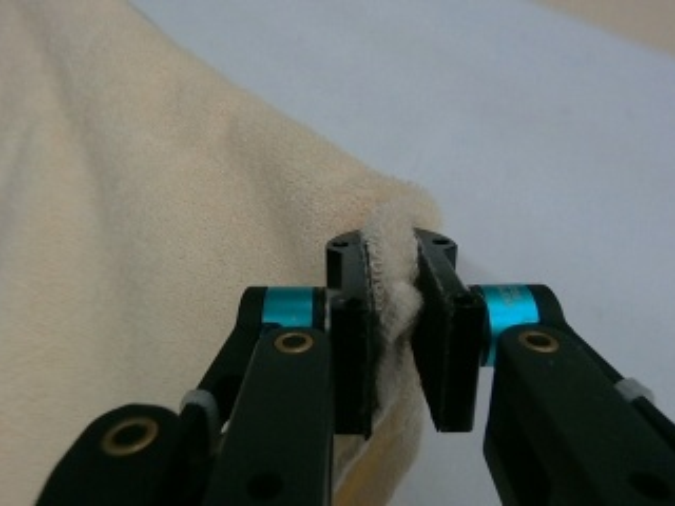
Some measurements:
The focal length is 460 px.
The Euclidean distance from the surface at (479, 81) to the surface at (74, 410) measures 21.2 centimetres.
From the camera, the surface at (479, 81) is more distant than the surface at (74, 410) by 5.1 centimetres.
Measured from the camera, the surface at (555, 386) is 5.9 centimetres away.
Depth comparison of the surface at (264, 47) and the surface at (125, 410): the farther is the surface at (264, 47).
